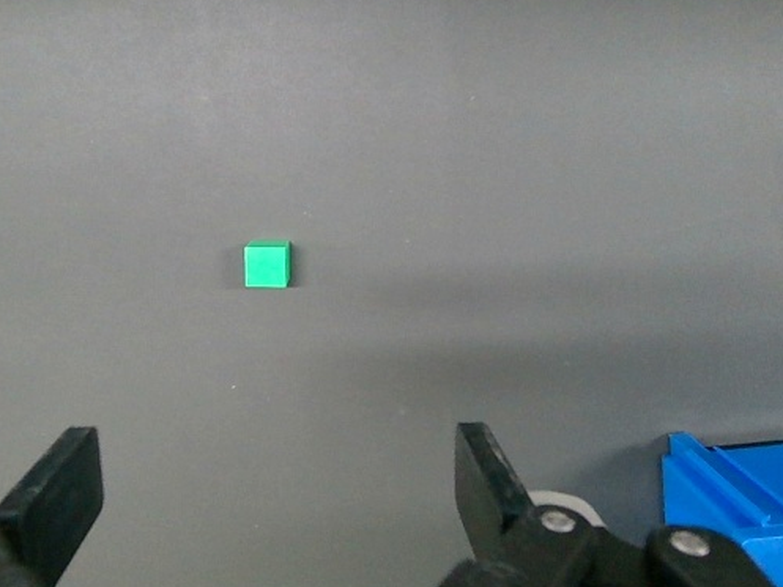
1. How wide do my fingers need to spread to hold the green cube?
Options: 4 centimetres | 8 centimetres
4 centimetres
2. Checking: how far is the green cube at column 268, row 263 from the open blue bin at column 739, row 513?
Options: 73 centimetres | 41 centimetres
41 centimetres
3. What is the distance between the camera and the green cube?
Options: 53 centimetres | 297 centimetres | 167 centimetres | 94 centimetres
53 centimetres
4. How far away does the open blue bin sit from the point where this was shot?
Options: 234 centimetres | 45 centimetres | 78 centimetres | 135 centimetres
45 centimetres
